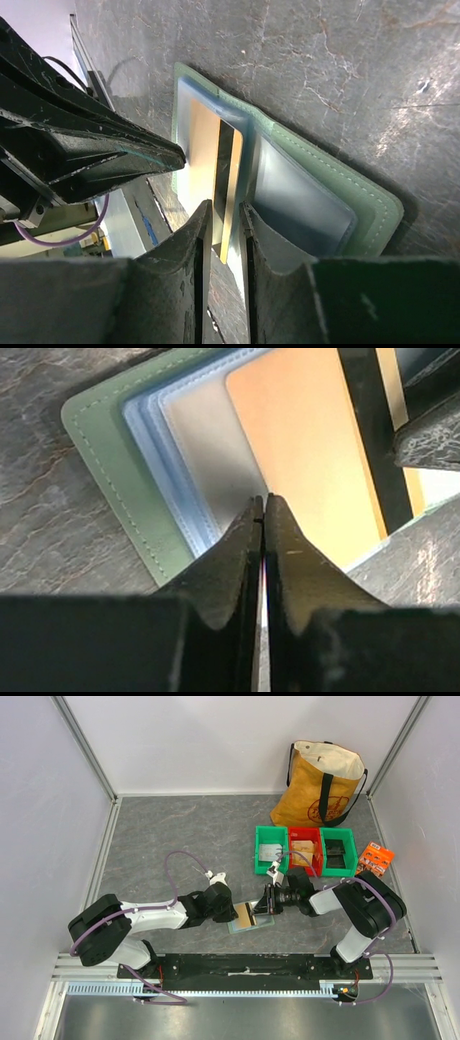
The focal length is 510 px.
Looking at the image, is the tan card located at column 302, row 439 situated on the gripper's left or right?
right
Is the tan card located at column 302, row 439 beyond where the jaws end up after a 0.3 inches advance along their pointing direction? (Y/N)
Y
